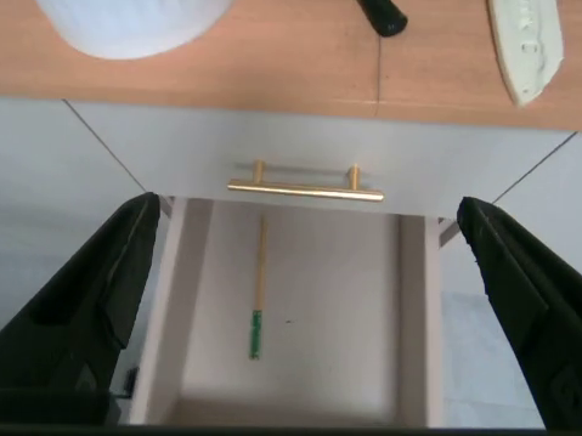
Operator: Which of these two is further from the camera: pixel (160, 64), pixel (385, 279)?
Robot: Pixel (385, 279) is the more distant one.
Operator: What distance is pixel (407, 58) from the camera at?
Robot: It's roughly 30 cm from the lens.
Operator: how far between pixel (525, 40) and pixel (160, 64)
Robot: About 27 cm, straight-line.
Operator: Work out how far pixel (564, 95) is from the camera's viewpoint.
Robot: Looks like 29 cm.
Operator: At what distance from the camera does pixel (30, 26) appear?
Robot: It's 31 cm away.
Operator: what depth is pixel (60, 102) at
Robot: Depth: 32 cm.
